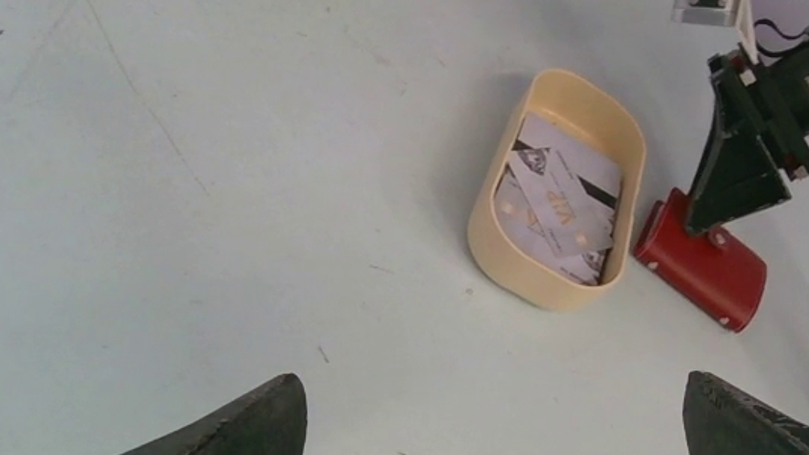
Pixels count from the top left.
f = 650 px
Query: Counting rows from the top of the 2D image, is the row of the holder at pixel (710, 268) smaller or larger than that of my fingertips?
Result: Smaller.
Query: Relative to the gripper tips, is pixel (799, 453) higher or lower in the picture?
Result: Lower.
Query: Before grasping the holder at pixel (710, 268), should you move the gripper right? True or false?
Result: True.
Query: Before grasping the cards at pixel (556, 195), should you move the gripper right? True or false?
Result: True.
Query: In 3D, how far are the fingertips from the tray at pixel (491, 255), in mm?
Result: 255
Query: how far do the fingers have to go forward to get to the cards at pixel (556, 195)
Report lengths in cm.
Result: 26.2
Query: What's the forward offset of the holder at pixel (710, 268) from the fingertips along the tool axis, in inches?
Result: 10.2
